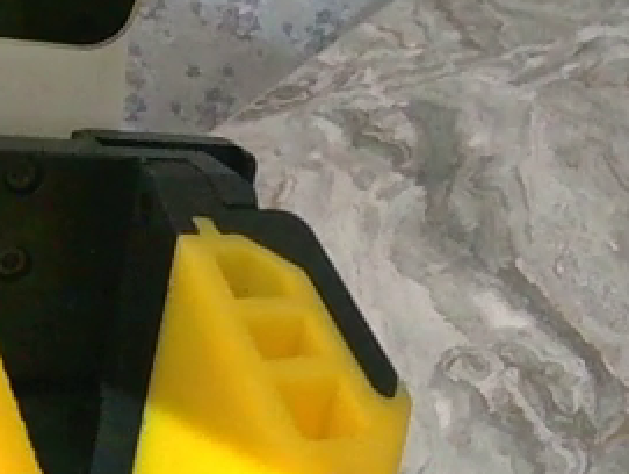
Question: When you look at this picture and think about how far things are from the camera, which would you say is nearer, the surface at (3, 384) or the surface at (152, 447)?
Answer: That would be the surface at (3, 384).

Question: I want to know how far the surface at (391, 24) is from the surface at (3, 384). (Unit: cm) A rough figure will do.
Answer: I get 63 cm.

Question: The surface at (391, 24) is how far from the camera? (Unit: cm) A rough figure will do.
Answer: It's about 70 cm away.

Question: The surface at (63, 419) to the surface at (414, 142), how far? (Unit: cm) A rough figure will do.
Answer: Around 47 cm.

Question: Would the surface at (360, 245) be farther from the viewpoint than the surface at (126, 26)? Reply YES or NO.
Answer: YES

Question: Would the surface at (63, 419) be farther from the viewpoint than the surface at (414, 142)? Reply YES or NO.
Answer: NO

